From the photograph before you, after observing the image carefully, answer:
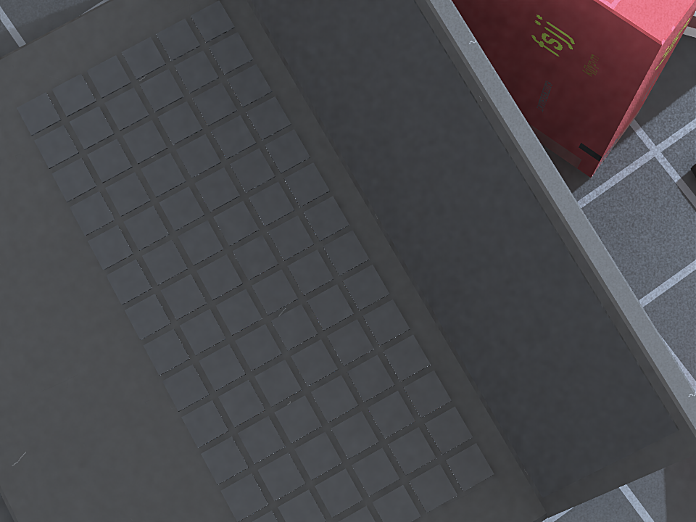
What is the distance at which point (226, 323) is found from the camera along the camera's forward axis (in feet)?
2.055

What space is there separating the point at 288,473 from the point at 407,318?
89 mm

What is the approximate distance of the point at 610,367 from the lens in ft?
1.496

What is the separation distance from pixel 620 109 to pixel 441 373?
5.83 inches

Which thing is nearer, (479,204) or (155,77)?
(479,204)

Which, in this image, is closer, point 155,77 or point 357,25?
point 357,25

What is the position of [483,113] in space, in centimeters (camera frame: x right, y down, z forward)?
(4.5, -4.9, 45.4)

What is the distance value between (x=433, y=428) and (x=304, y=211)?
118mm

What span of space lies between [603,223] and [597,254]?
0.216 metres

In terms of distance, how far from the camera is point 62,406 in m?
0.621

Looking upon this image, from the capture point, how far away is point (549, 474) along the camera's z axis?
0.573 meters

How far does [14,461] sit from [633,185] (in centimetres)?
31.7

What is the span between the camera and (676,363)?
0.426 m

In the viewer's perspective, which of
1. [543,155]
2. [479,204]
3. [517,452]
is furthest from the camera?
[517,452]

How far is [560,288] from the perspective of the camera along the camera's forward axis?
464 mm

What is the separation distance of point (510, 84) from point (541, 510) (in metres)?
0.192

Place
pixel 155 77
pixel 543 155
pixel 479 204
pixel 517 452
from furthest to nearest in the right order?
pixel 155 77, pixel 517 452, pixel 479 204, pixel 543 155

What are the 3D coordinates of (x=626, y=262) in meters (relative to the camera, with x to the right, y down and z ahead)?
(0.132, 0.001, 0.641)

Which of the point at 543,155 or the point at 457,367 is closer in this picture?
the point at 543,155

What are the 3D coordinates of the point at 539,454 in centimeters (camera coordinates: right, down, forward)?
(8.1, 8.2, 57.2)

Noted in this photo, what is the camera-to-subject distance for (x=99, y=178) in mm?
644

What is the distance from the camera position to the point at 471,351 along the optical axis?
1.944ft

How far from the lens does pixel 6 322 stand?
0.630 metres
